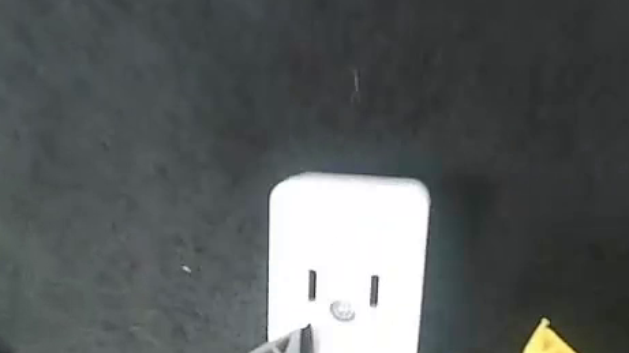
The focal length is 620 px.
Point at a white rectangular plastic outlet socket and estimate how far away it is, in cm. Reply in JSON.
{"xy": [348, 293], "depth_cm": 12.0}
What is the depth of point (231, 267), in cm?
14.2
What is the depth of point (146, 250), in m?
0.144
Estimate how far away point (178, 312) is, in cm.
14.6
